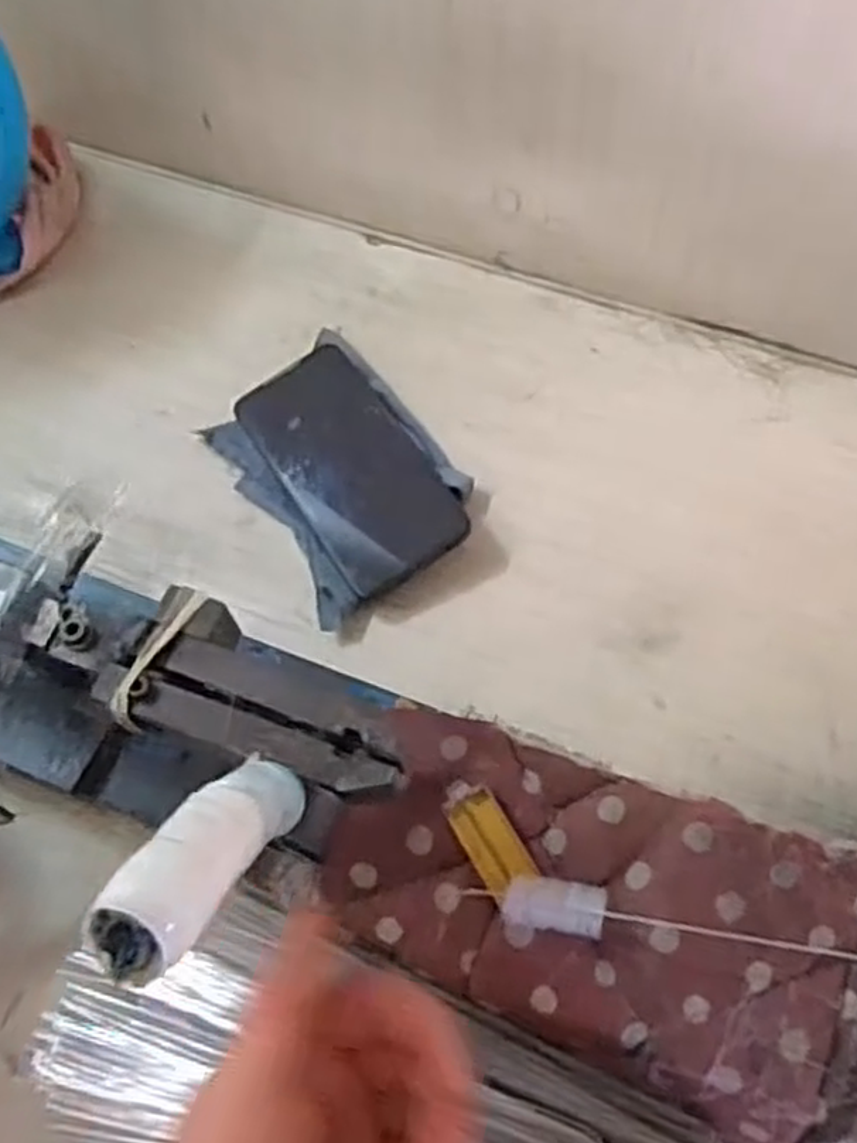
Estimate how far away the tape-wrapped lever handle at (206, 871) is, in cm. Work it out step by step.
Opposite edges: (281, 766), (106, 974)
Physical span ≈ 7.7 cm
Span in pixels = √((281 - 106)² + (974 - 766)²) = 272 px
Focal length ≈ 960 px
Distance from the camera = focal length · physical span / span in pixels = 960 · 7.7 / 272 = 27.2 cm
